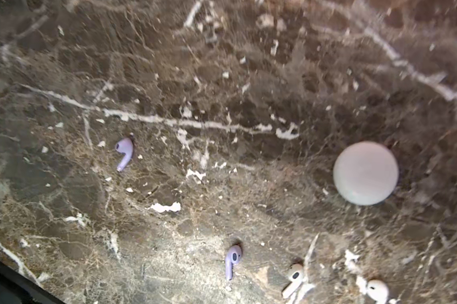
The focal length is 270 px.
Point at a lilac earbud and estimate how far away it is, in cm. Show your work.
Position in the image: (235, 252)
Opposite edges: (225, 275), (238, 245)
Size in the image = √((238 − 225)² + (275 − 245)²) = 33 px
True size ≈ 3.1 cm
Distance from the camera = focal length × true size / size in the image = 270 × 3.1 / 33 = 25.4 cm
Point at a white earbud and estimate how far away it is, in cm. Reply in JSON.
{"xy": [376, 286], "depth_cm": 23.0}
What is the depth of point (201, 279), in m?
0.265
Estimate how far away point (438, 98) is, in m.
0.229
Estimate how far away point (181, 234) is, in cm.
26.9
